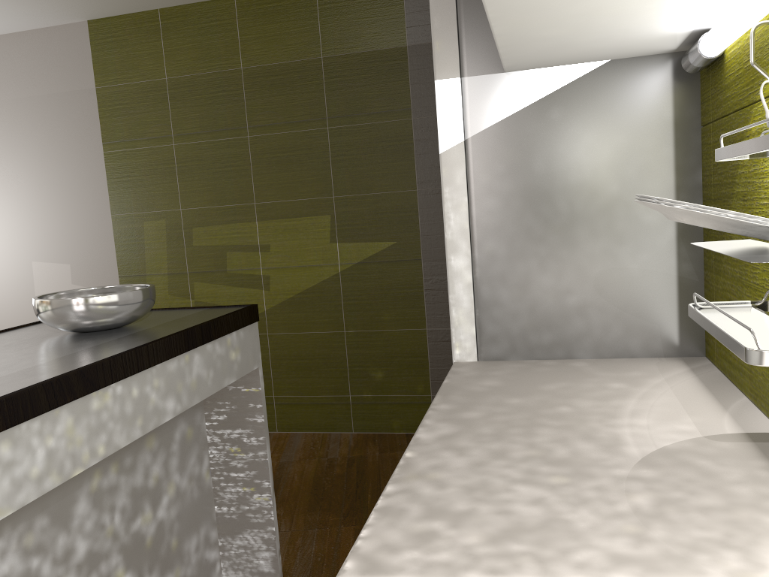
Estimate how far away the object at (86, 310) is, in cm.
183.7
